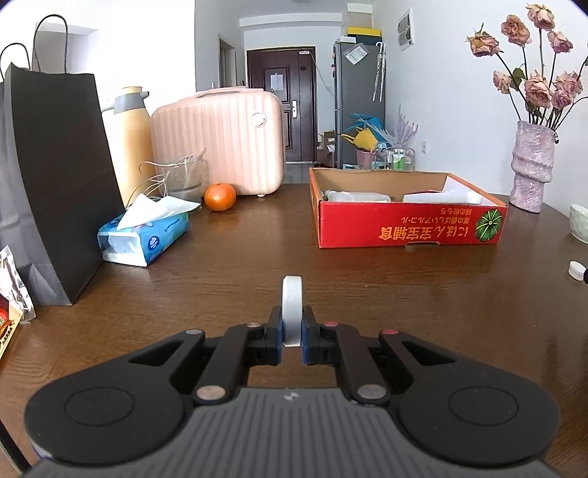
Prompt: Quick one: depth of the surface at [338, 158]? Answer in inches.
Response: 121.3 in

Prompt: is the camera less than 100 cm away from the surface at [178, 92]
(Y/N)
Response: N

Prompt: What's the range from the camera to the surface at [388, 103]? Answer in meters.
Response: 2.585 m

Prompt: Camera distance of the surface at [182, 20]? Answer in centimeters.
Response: 193.9 cm

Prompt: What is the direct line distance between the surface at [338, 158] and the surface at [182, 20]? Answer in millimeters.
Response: 2401 mm

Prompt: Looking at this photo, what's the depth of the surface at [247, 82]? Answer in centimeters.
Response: 415.2 cm

